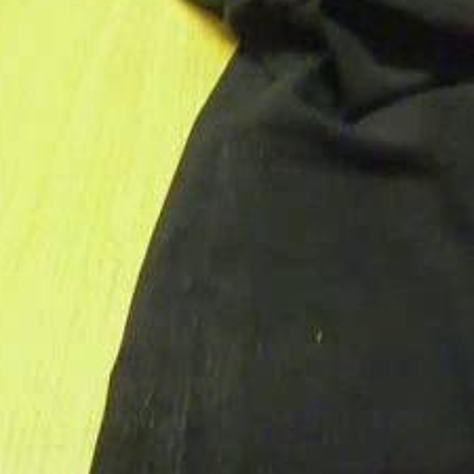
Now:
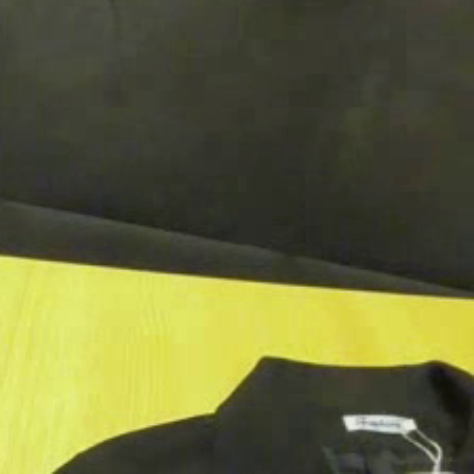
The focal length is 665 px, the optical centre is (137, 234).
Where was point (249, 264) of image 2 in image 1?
out of view
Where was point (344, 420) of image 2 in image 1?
out of view
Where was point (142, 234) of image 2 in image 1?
out of view
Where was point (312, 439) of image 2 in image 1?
out of view
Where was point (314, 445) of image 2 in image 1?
out of view
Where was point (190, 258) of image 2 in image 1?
out of view
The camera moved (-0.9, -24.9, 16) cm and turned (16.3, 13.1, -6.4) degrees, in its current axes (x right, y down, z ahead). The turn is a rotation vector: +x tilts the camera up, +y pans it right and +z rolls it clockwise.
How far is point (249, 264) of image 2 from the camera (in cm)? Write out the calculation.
In image 1: out of view, so can't triangulate
Estimated depth ≈ 69.4 cm
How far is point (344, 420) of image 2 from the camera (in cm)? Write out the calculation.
In image 1: out of view, so can't triangulate
Estimated depth ≈ 38.8 cm
